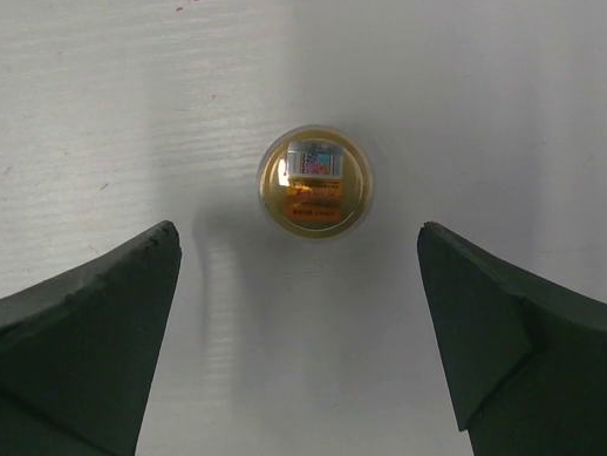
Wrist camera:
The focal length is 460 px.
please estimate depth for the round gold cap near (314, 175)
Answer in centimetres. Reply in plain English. The distance between the lens and the round gold cap near (314, 175) is 14.8 cm.
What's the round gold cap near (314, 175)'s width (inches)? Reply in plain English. The real-world width of the round gold cap near (314, 175) is close to 1.5 in.
